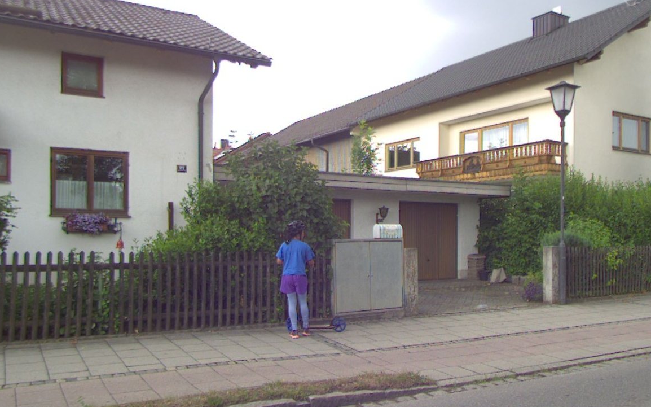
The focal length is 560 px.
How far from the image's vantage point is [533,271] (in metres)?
12.9

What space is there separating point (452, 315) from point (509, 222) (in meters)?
8.16

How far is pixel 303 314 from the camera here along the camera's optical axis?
7.50 metres

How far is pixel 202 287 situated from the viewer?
7.88 metres

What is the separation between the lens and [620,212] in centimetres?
1392

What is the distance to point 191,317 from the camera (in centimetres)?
763

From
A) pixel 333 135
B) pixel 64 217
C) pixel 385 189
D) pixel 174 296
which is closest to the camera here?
pixel 174 296

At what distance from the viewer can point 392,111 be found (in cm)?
2651

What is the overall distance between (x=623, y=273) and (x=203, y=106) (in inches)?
393

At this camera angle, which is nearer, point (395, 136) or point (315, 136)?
point (395, 136)

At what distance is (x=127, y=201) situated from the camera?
11.2 m

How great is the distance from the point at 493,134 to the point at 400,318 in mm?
15906

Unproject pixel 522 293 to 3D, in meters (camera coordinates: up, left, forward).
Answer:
(-1.83, -4.15, 11.71)

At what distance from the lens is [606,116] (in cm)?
1976

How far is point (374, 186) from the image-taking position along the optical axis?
15.1 meters

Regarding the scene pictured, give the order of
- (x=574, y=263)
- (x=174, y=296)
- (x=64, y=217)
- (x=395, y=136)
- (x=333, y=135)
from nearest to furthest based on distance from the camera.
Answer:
(x=174, y=296) → (x=64, y=217) → (x=574, y=263) → (x=395, y=136) → (x=333, y=135)

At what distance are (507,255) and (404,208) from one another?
3312 mm

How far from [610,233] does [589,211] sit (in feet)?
3.60

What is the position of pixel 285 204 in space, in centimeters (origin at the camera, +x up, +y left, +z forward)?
(-1, 61, 825)

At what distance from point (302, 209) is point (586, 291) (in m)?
7.01

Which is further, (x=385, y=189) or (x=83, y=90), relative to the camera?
(x=385, y=189)

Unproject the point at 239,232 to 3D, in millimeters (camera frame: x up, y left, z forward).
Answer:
(-398, 1237, 7951)
